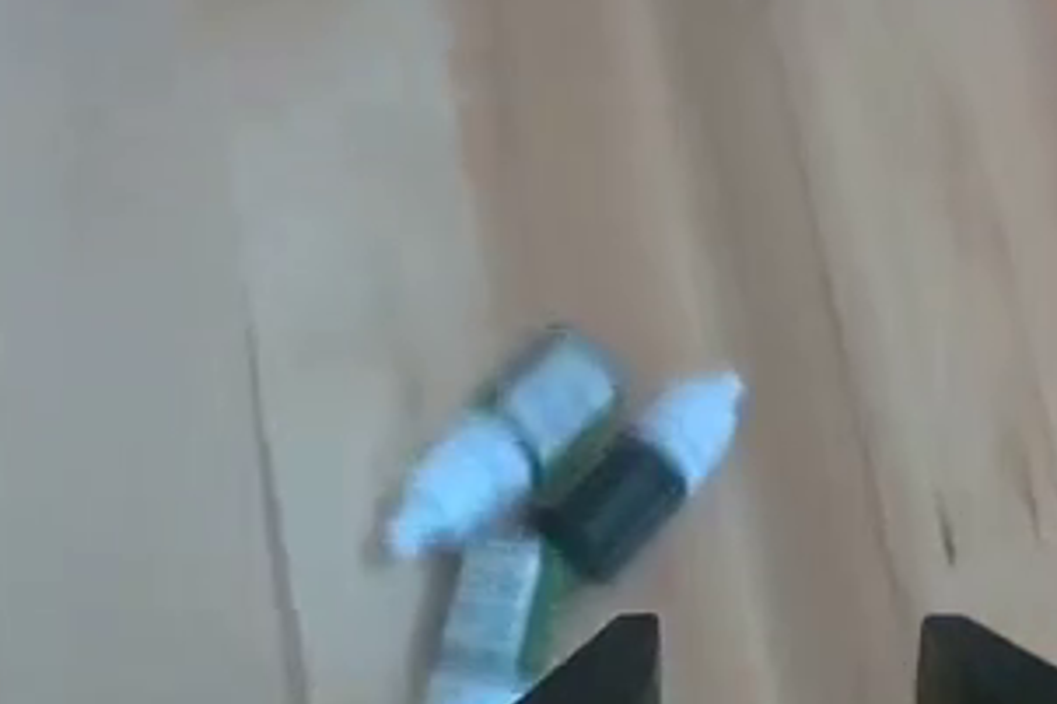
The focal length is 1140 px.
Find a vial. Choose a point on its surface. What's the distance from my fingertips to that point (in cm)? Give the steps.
Where the fingertips would meet: pixel (793, 656), depth ≈ 10.9 cm
Vial: pixel (603, 520), depth ≈ 19.8 cm
Forward = object depth − fingertip depth = 19.8 − 10.9 = 8.9 cm
Right of the fingertips ≈ -2.4 cm
Down from the fingertips ≈ -0.8 cm
Total distance = √(forward² + right² + down²) = √(8.9² + (-2.4)² + (-0.8)²) = 9.3 cm
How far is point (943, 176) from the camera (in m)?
0.27
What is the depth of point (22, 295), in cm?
18.0
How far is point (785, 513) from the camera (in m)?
0.23
